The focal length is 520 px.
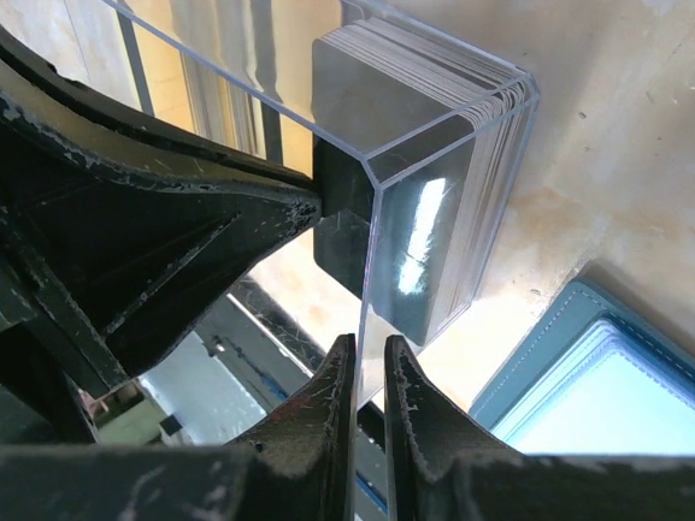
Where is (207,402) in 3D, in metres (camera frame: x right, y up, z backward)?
(-0.158, -0.162, -0.604)

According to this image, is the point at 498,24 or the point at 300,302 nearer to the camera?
the point at 498,24

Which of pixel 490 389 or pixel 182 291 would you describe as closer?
pixel 182 291

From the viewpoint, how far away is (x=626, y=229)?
0.13 metres

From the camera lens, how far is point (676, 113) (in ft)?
0.36

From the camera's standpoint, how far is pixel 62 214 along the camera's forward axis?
0.10 meters

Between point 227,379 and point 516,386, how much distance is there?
35.3cm

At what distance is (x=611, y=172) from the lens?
12.7cm

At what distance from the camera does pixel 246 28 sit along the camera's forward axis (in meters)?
0.19

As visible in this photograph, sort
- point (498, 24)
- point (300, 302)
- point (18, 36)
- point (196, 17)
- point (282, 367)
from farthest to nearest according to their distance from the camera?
point (18, 36) > point (282, 367) > point (300, 302) > point (196, 17) > point (498, 24)

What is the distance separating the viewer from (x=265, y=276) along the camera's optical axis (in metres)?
0.32

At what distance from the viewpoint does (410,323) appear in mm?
158

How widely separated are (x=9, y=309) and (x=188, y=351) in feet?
1.55

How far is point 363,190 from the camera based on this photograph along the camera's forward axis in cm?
14.8

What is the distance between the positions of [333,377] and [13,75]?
0.08 m

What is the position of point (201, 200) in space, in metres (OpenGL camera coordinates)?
(-0.036, 0.015, -0.134)

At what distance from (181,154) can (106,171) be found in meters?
0.04

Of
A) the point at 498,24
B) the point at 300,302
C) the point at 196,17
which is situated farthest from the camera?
the point at 300,302

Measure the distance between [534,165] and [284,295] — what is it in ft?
0.66

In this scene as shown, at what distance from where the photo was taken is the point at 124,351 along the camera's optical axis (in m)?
0.14

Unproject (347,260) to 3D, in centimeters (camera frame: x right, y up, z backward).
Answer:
(0.0, 0.0, -17.9)

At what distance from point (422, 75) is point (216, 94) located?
0.373 ft
